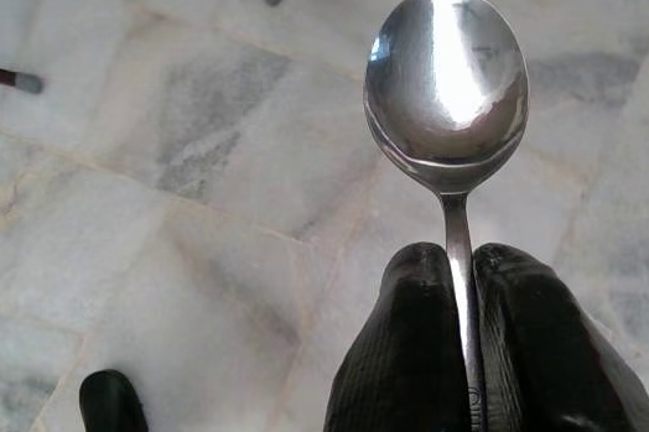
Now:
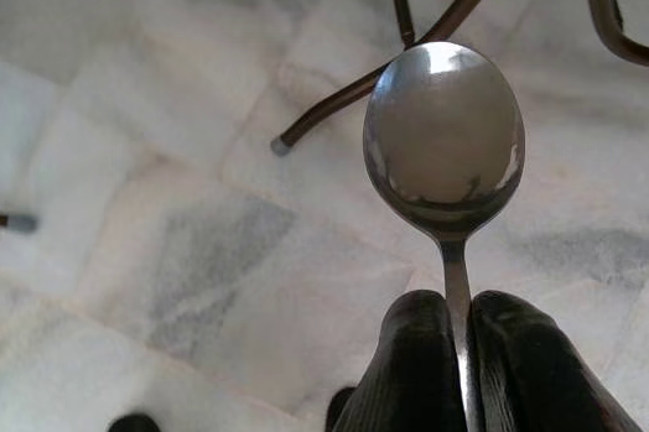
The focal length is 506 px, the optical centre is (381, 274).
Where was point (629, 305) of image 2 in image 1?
[612, 120]
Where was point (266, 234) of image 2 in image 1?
[263, 79]
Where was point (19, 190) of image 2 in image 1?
[22, 55]
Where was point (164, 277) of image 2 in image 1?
[168, 125]
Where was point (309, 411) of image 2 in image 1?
[313, 234]
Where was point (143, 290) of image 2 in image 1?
[149, 138]
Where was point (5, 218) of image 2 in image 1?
[13, 75]
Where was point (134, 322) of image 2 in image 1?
[143, 168]
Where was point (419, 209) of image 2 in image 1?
moved
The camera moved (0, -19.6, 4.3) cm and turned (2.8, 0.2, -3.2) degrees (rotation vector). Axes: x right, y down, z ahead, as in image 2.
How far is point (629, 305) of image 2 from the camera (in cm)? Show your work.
In image 1: (612, 120)
Lens distortion: small
Without the rotation = (612, 120) rotated by (-2.8, -0.2, 3.2) degrees = (614, 160)
Parallax in y = 160 - 305 = -145 px
Pixels from centre = 160 - 274 = -114 px
Depth = (focal length * move down - pixels from centre * move ahead) / parallax = (506 * (-19.6) - (-114) * 4.3) / (-145) = (-9917.6 - (-490.2)) / (-145) = -9427.4 / (-145) = 65.0 cm
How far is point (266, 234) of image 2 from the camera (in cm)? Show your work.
In image 1: (263, 79)
Lens distortion: small
Without the rotation = (263, 79) rotated by (-2.8, -0.2, 3.2) degrees = (273, 101)
Parallax in y = 101 - 234 = -133 px
Pixels from centre = 101 - 274 = -173 px
Depth = (focal length * move down - pixels from centre * move ahead) / parallax = (506 * (-19.6) - (-173) * 4.3) / (-133) = (-9917.6 - (-743.9)) / (-133) = -9173.7 / (-133) = 69.0 cm
